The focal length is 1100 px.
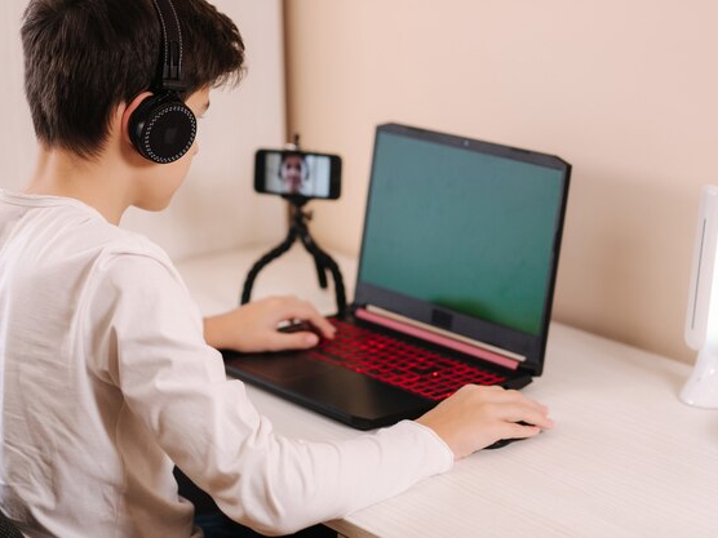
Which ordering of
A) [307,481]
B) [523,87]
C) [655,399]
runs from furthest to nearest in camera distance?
[523,87] → [655,399] → [307,481]

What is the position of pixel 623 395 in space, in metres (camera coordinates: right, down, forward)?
(0.34, 0.16, 1.42)

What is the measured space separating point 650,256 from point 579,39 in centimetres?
33

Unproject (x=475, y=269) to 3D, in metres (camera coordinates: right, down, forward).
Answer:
(0.16, 0.00, 1.52)

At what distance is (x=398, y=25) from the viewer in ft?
6.07

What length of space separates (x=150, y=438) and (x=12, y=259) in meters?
0.22

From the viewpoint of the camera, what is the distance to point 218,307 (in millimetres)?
1736

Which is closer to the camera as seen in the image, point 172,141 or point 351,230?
point 172,141

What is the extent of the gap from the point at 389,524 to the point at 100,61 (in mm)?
534

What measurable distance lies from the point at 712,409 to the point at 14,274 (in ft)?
2.80

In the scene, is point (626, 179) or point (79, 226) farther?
point (626, 179)

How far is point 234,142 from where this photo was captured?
1.99 meters

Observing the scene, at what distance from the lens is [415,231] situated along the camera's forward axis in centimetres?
160

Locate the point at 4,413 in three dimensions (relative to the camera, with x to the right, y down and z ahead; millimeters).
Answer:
(-344, 140, 1067)

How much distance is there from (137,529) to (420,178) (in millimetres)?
685

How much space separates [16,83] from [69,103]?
66cm

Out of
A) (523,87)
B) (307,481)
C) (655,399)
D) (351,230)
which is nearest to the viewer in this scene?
(307,481)

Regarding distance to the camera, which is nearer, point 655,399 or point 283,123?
point 655,399

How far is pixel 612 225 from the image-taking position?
160 centimetres

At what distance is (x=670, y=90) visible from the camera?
1.49 m

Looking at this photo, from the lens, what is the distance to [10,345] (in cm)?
105

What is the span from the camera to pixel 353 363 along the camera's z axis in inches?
58.0

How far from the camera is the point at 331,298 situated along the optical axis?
71.0 inches
